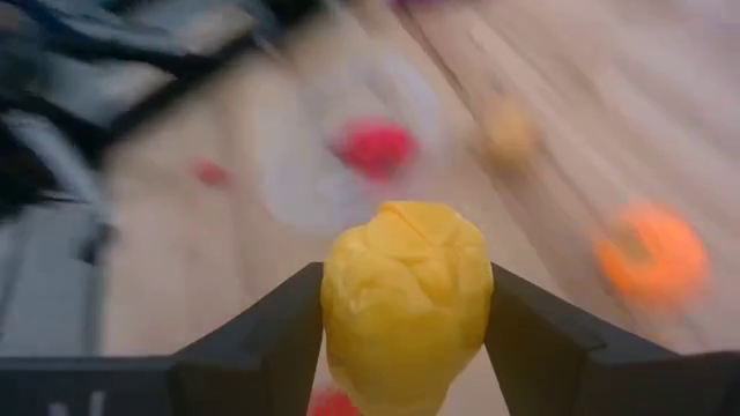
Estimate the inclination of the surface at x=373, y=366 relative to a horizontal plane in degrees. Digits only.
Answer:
48
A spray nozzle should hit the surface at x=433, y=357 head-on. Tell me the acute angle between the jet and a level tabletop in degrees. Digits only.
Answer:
29
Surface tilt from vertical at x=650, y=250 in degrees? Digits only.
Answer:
83
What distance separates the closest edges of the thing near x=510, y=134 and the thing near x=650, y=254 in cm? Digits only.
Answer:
7.8
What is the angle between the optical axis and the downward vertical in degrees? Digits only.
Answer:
34
